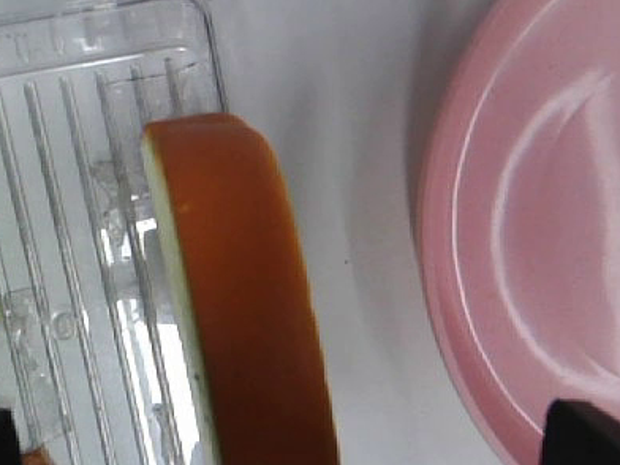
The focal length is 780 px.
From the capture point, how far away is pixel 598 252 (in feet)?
0.838

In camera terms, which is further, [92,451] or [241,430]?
[92,451]

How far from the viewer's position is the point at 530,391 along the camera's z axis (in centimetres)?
25.4

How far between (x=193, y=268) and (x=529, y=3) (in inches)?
6.40

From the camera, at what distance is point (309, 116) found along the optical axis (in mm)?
251

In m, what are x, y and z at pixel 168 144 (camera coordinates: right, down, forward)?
(-0.023, -0.014, 0.126)

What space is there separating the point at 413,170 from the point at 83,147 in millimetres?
106

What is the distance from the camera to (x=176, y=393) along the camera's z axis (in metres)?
0.252

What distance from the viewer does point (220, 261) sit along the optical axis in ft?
0.374

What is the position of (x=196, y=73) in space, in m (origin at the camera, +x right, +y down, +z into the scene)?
(-0.036, -0.050, 0.246)

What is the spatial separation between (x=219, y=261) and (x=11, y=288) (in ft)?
0.510

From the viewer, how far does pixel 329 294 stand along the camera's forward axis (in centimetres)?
25.5

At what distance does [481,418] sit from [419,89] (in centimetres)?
10.5

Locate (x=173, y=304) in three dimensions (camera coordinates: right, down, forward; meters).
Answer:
(-0.044, 0.023, 0.250)

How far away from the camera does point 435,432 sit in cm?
26.1

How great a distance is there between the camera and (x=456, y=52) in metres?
0.253

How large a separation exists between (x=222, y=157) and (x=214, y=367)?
33 mm

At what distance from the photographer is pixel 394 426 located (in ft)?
0.851

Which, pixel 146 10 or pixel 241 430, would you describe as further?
pixel 146 10

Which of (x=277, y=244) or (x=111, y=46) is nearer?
(x=277, y=244)

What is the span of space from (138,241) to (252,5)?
8.3cm
